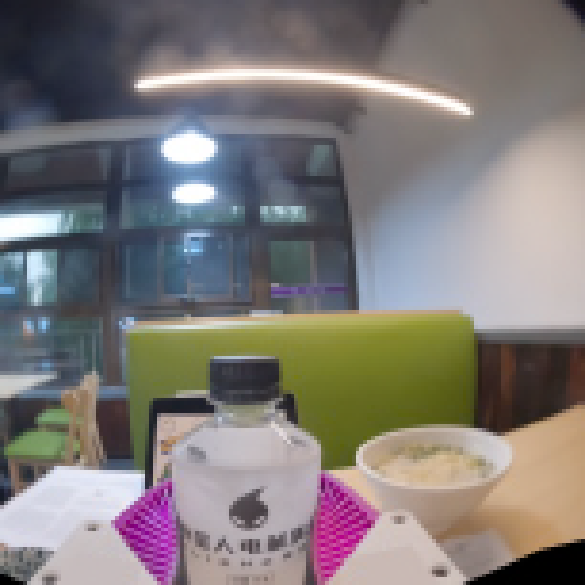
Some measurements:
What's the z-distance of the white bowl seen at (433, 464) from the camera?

0.344m.

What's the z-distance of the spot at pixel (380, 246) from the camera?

2.605m.

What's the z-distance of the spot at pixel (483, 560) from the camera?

0.211m.

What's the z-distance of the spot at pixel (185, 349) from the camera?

1.007m.

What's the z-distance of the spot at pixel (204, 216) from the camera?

2.860m.

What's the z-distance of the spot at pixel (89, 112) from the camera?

2.184m.

